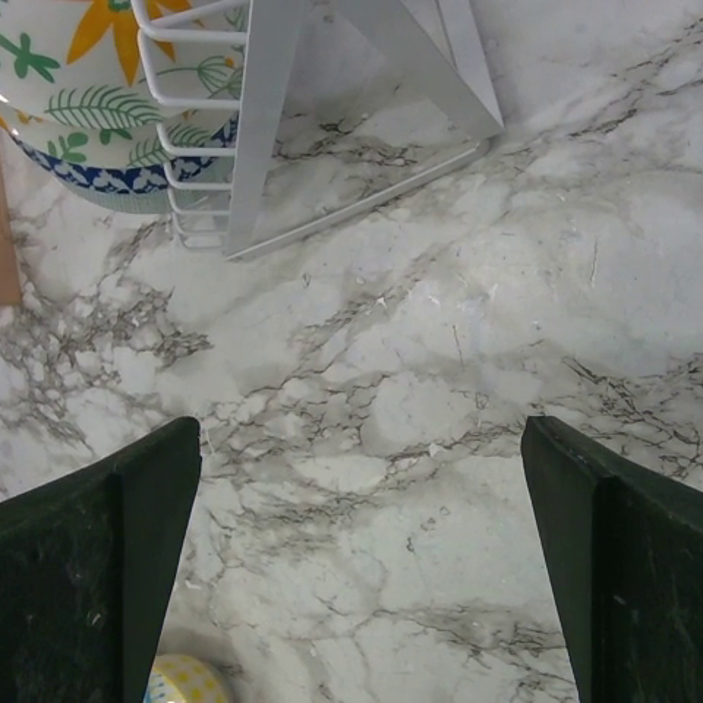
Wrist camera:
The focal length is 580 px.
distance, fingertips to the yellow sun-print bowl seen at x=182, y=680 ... 0.386 m.
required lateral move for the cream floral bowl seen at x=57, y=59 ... Left.
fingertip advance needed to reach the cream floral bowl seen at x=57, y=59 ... 0.111 m.
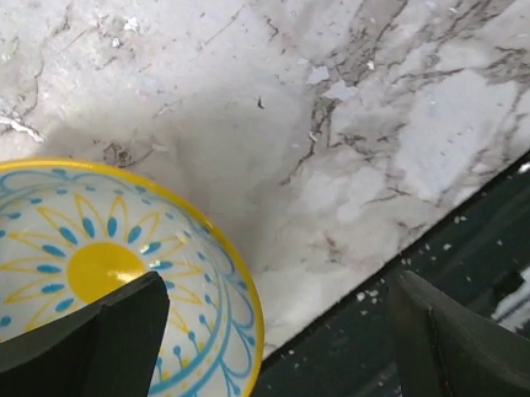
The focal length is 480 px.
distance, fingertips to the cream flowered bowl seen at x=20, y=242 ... 0.105 m.
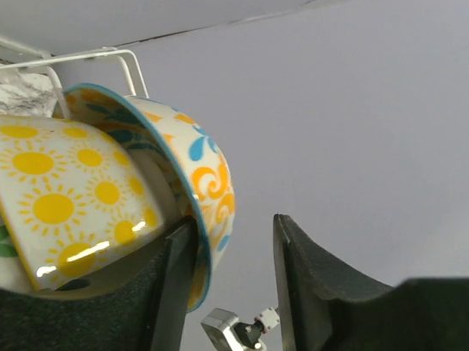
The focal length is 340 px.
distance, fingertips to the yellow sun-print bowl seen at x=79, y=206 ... 0.065 m.
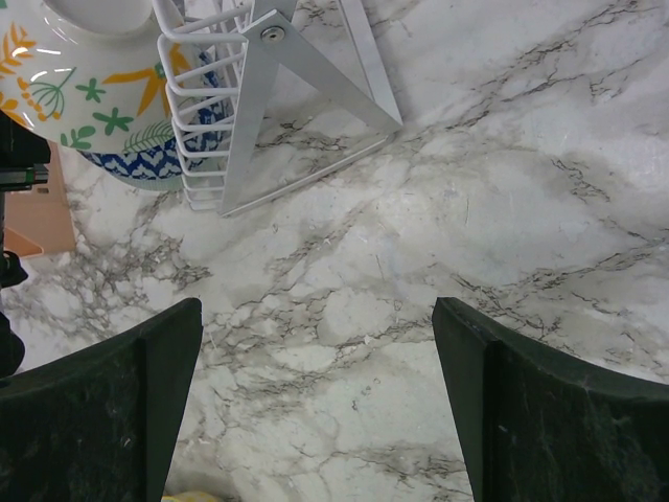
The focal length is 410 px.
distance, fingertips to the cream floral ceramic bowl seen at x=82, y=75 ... 0.166 m.
